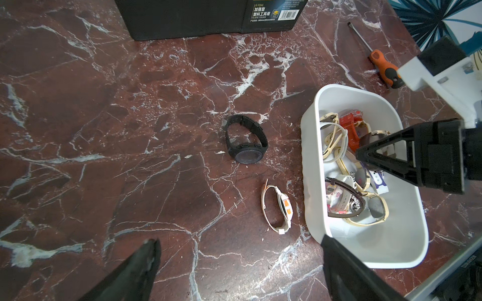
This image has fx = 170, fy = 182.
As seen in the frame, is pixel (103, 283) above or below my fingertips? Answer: below
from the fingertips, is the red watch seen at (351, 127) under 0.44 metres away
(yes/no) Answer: yes
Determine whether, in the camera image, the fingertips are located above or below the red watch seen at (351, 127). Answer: below
